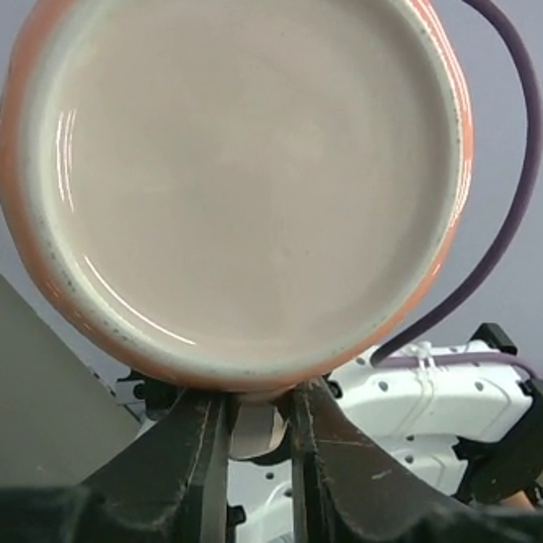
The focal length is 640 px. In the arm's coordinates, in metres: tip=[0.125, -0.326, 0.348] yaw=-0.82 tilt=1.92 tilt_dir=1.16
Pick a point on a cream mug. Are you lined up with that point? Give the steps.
Cream mug: at (235, 154)
Spot straight below the gripper: left of the image
Offset right in the image ≈ -0.044 m (measured parallel to the ground, though from here the point appears right of the landing spot)
Offset up in the image ≈ -0.029 m
Image right, in the arm's axes = (cos(yaw), sin(yaw)) = (cos(-0.82), sin(-0.82)) = (0.682, -0.731)
Image up, in the arm's axes = (-sin(yaw), cos(yaw)) = (0.731, 0.682)
Move = offset right * image right + offset up * image up = -0.044 * (0.682, -0.731) + (-0.029) * (0.731, 0.682) = (-0.051, 0.012) m
New position = tip + move = (0.125, -0.326) + (-0.051, 0.012) = (0.074, -0.314) m
Length of the move = sqrt((-0.051)^2 + 0.012^2) = 0.052 m
Lined up (within 0.02 m)? 0.052 >= 0.02, so no
